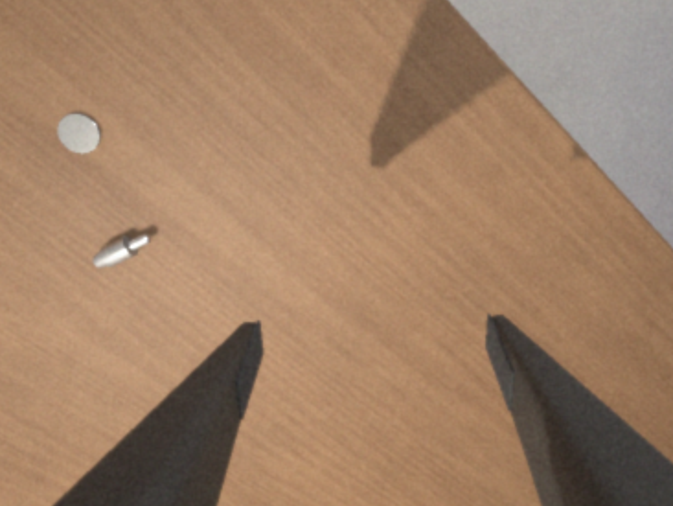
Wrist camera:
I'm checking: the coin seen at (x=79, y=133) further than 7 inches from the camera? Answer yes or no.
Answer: yes
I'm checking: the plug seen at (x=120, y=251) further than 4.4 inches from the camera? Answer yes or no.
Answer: yes
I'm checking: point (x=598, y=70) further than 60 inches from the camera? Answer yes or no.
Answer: no
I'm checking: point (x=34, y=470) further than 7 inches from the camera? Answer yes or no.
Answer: yes
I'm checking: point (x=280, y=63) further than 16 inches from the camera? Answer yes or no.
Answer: no
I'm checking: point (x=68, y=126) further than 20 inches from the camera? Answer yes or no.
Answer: no
